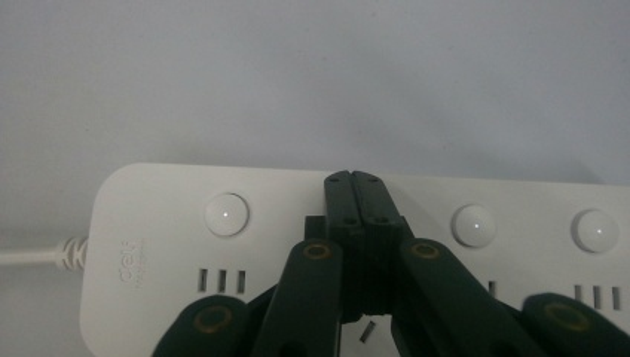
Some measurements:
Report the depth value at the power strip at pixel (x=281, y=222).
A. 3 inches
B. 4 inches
B.
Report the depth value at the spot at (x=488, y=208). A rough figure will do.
4 inches
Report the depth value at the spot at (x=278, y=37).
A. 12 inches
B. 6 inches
B.
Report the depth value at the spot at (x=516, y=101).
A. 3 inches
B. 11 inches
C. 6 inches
C.
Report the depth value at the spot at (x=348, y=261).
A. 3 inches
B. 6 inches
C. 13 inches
A.
